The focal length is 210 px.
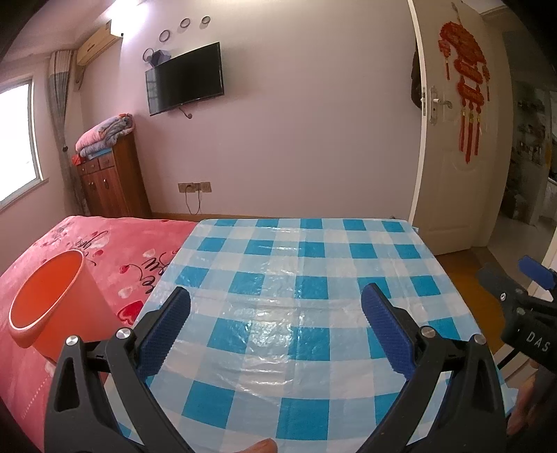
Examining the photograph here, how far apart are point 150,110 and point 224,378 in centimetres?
189.6

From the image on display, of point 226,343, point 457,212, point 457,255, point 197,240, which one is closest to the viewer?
point 226,343

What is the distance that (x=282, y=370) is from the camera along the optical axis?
22.7 cm

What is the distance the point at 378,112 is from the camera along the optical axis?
3.781ft

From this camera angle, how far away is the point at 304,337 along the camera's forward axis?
27.1cm

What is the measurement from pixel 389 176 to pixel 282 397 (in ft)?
5.012

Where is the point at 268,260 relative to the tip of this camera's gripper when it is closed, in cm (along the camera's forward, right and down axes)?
(29.6, -1.3, 3.2)

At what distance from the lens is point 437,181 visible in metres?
0.931

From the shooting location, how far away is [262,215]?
5.719 feet

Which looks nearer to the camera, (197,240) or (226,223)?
(197,240)

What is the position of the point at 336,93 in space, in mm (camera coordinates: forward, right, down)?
(1155, 395, -872)

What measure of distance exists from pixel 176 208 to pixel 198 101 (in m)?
1.027

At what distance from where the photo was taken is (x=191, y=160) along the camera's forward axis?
162.2 cm

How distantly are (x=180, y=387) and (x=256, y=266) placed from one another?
0.870 feet

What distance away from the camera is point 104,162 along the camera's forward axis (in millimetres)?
1469

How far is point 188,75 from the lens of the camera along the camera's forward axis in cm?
116.3

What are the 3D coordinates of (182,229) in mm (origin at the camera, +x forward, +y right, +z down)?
(763, -356, 8)

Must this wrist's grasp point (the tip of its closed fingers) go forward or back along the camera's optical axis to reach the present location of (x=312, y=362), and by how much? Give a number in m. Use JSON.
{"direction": "forward", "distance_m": 0.103}

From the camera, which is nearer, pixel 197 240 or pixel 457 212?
pixel 197 240

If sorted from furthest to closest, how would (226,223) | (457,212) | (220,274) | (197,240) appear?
1. (457,212)
2. (226,223)
3. (197,240)
4. (220,274)

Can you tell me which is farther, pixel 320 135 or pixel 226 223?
pixel 320 135

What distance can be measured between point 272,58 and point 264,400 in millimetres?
1618

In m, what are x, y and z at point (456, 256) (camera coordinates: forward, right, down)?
(1.180, 1.375, 0.223)

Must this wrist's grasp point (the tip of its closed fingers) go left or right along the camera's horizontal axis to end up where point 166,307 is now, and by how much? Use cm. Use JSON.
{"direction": "left", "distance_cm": 5.1}

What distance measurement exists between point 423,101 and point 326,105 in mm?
644

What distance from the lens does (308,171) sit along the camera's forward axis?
1.476 metres

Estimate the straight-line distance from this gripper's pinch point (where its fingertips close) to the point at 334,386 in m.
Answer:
0.188
